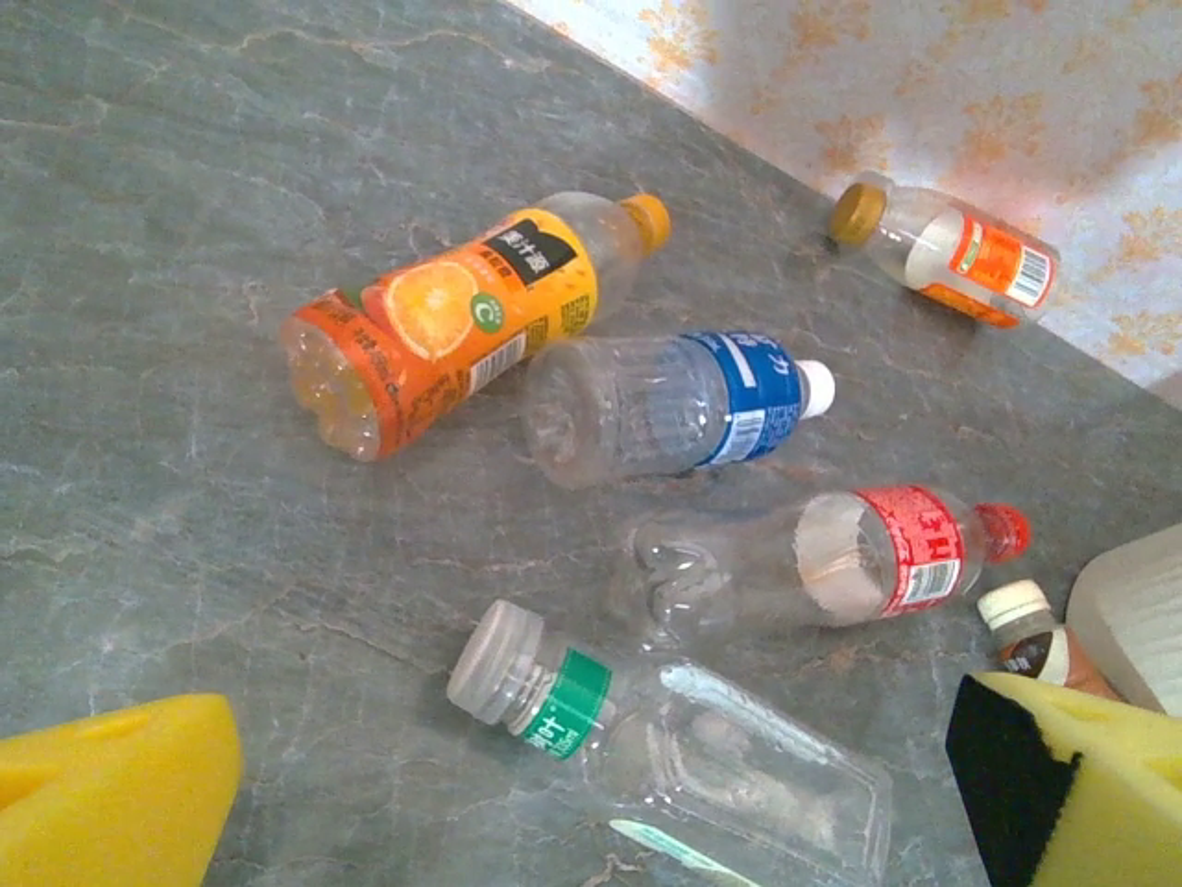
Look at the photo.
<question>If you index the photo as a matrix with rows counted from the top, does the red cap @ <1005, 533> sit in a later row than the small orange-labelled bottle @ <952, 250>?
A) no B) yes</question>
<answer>B</answer>
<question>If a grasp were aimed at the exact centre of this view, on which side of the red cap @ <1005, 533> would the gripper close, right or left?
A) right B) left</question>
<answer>B</answer>
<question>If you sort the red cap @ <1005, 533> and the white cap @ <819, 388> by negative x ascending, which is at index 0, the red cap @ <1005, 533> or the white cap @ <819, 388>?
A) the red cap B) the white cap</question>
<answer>A</answer>
